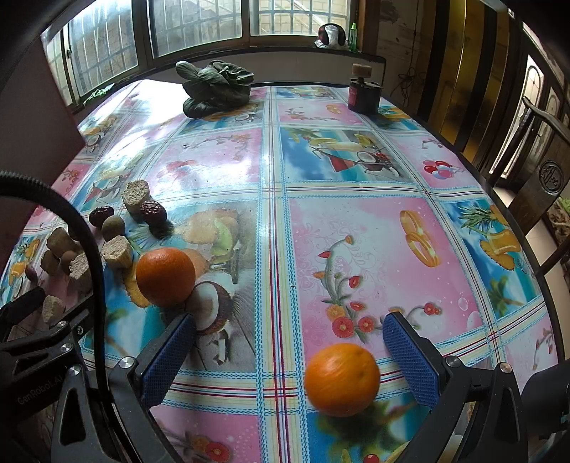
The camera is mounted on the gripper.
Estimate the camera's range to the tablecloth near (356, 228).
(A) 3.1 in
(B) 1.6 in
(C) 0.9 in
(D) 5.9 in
(D)
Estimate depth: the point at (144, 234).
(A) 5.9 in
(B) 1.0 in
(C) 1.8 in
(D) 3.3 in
(A)
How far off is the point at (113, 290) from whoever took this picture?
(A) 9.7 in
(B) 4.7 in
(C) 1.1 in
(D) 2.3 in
(B)
